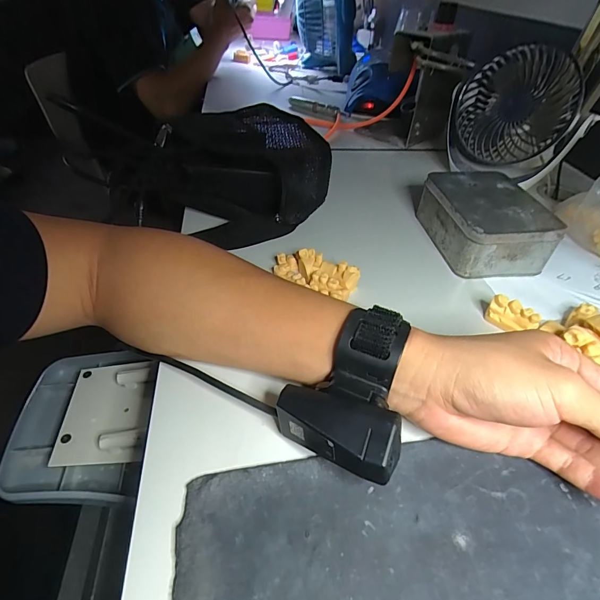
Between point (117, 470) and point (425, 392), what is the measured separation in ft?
0.842

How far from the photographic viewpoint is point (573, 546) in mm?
191

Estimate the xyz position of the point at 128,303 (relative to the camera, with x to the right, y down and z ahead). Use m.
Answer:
(-0.116, 0.002, 0.246)

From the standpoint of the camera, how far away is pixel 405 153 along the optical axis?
0.592 m

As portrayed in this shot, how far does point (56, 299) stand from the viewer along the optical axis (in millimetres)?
237

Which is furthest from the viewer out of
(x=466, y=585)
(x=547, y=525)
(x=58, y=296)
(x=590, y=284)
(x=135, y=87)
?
(x=135, y=87)

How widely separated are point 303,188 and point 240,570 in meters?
0.319

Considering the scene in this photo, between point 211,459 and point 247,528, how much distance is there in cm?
4.5

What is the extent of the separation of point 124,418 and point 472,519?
0.264 m

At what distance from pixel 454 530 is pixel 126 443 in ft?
0.767

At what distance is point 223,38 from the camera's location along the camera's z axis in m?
0.883

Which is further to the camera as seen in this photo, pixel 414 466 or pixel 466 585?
pixel 414 466

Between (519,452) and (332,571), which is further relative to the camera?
(519,452)

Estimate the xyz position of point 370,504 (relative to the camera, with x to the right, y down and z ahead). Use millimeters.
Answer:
(39, 112, 201)

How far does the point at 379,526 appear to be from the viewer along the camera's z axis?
0.635ft

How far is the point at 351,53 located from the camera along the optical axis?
0.911m

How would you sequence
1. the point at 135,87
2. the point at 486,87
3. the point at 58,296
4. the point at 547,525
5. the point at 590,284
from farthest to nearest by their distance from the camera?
the point at 135,87, the point at 486,87, the point at 590,284, the point at 58,296, the point at 547,525

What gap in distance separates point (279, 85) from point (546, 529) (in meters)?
0.912

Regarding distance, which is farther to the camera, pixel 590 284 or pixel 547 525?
pixel 590 284

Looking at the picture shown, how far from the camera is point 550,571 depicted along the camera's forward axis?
183 millimetres

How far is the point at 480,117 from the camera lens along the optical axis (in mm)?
462

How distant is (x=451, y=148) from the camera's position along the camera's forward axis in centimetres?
50.4

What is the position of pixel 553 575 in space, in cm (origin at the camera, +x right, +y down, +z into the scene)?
(12.6, 13.7, 18.2)
